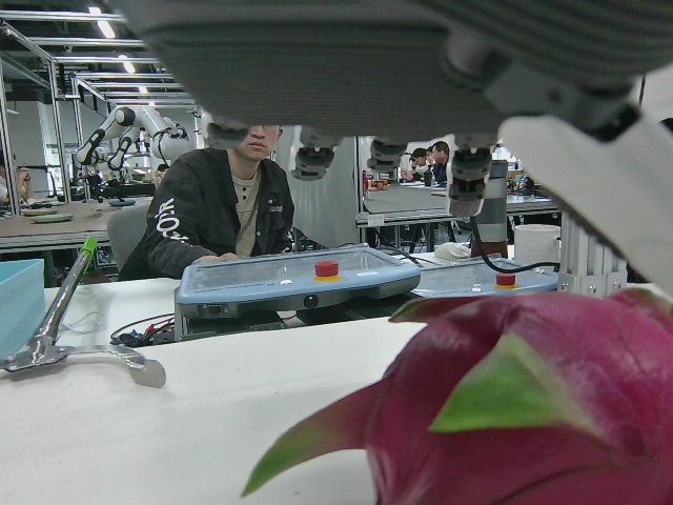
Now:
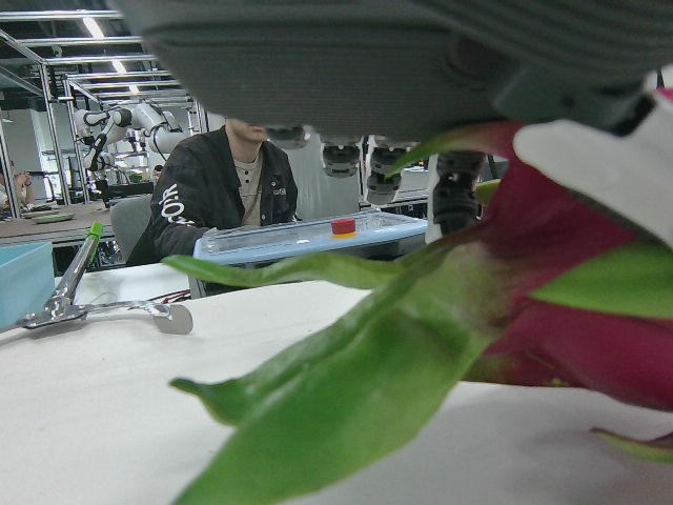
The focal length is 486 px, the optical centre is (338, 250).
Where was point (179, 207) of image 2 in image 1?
[174, 222]
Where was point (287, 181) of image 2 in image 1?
[284, 199]
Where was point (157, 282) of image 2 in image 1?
[146, 301]
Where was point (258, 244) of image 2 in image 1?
[243, 280]
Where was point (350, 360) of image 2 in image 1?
out of view
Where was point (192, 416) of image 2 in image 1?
[151, 491]
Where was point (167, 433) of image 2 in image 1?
out of view
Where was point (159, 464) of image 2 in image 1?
out of view
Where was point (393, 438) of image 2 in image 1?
out of view
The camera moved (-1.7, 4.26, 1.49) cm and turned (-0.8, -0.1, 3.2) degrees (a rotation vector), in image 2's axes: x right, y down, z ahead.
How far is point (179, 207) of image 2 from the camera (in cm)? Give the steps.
Match in image 1: (174, 222)
Lens distortion: small
Without the rotation = (174, 222) rotated by (0.8, 0.1, -3.2) degrees = (173, 224)
Shift in y = 224 - 207 = 17 px
Pixels from centre = 224 - 250 = -26 px
Depth = (focal length · move down - pixels from centre · move ahead) / shift = (486 · 4.26 - (-26) · 1.49) / 17 = (2070.36 - (-38.74)) / 17 = 2109.1 / 17 = 124.1 cm
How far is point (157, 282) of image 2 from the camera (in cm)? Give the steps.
Match in image 1: (146, 301)
Lens distortion: small
Without the rotation = (146, 301) rotated by (0.8, 0.1, -3.2) degrees = (150, 305)
Shift in y = 305 - 282 = 23 px
Pixels from centre = 305 - 250 = 55 px
Depth = (focal length · move down - pixels from centre · move ahead) / shift = (486 · 4.26 - 55 · 1.49) / 23 = (2070.36 - 81.95) / 23 = 1988.41 / 23 = 86.5 cm
